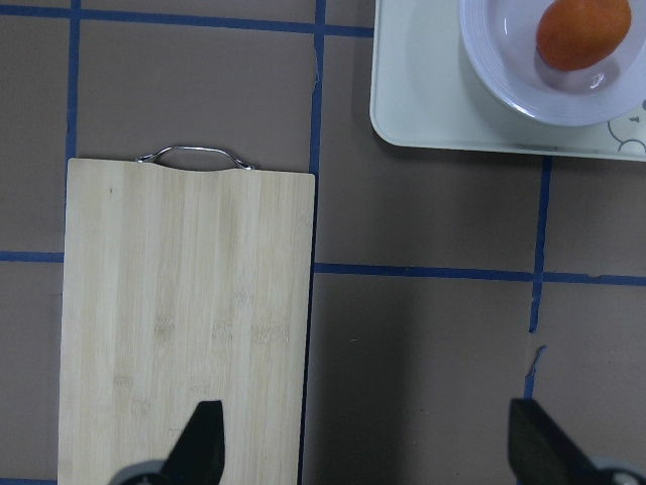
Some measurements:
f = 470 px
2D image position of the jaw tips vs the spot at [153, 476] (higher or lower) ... Higher
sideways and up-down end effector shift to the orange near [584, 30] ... Right by 21 centimetres / up by 21 centimetres
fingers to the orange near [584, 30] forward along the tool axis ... 27 centimetres
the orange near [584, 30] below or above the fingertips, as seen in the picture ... Above
